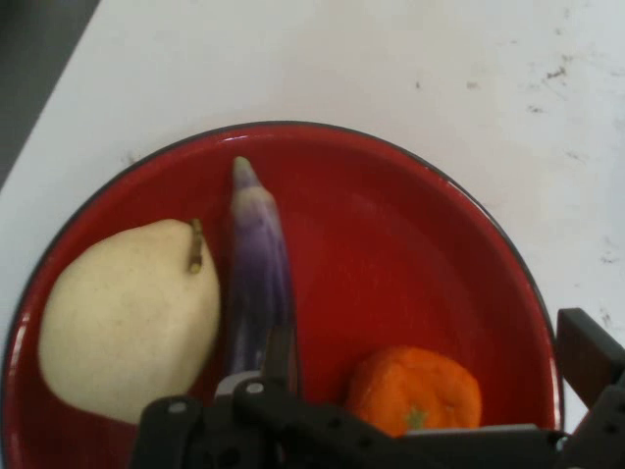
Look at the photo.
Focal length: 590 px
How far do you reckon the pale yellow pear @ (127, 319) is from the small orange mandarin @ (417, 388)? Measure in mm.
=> Around 119 mm
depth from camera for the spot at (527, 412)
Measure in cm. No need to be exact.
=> Around 26 cm
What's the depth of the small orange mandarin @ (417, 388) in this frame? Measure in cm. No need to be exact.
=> Around 24 cm
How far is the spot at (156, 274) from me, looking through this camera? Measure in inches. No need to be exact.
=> Around 10 in
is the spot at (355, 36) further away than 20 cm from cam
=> Yes
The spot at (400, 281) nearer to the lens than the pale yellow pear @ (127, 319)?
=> No
